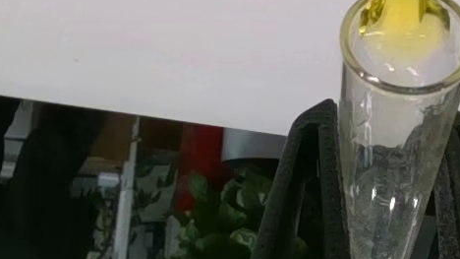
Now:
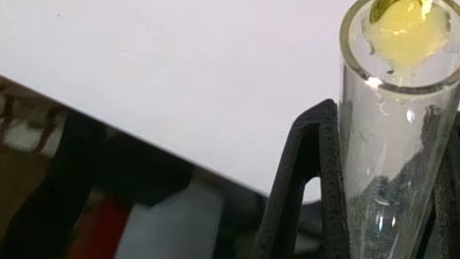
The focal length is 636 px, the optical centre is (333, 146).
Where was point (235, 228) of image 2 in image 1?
hidden
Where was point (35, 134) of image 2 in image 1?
hidden
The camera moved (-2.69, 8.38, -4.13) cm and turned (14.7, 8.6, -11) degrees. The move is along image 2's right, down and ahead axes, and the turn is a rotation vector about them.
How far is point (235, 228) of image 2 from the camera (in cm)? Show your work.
Match in image 1: hidden, so can't triangulate
Depth by eye ≈ 257.1 cm
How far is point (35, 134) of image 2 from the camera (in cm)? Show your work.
Match in image 1: hidden, so can't triangulate
Depth by eye ≈ 215.4 cm
